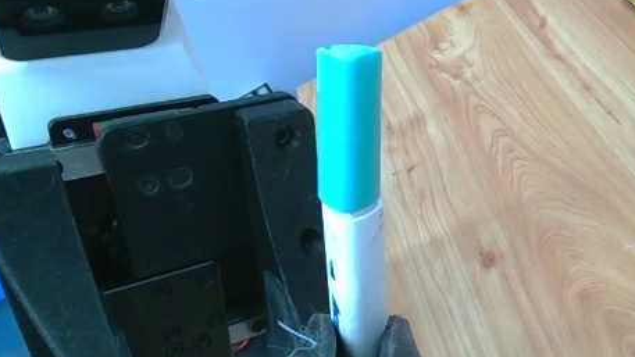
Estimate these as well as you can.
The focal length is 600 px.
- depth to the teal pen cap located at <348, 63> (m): 0.10
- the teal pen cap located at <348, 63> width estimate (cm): 1
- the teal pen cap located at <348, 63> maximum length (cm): 3
